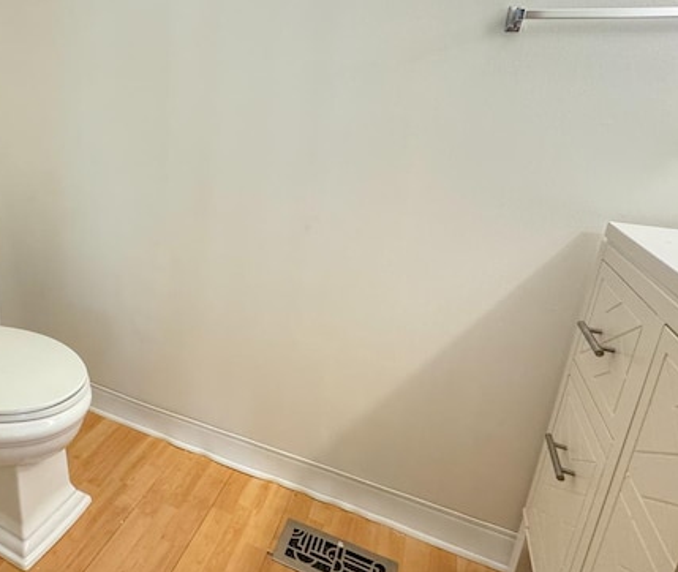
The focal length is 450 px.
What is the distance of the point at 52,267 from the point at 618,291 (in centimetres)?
167

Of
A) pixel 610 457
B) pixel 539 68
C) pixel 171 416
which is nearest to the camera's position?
pixel 610 457

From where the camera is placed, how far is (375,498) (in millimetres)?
1457

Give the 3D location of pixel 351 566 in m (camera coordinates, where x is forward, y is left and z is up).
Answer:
(1.32, -0.02, -0.74)

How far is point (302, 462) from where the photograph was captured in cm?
149

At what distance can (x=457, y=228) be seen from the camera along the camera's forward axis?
45.3 inches

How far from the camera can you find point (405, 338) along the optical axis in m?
1.27

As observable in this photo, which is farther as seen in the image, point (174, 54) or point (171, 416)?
point (171, 416)

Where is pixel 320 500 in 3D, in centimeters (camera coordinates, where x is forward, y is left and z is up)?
(150, 8, -66)

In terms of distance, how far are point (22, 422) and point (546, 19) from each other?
1.46 m

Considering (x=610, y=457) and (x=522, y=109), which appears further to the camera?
(x=522, y=109)

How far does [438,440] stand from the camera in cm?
134

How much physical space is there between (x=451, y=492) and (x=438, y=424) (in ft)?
0.69

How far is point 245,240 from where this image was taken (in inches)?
50.8

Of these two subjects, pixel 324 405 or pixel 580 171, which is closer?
pixel 580 171

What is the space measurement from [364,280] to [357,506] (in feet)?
2.37

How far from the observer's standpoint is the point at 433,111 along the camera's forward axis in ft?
3.52

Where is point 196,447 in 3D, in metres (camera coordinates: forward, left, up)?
(1.59, 0.51, -0.56)

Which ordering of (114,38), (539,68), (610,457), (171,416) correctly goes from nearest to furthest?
(610,457), (539,68), (114,38), (171,416)

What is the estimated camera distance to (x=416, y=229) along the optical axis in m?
1.17

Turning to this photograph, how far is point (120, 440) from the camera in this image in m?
1.58

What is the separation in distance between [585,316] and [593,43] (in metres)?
0.58

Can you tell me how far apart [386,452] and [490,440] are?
287 mm
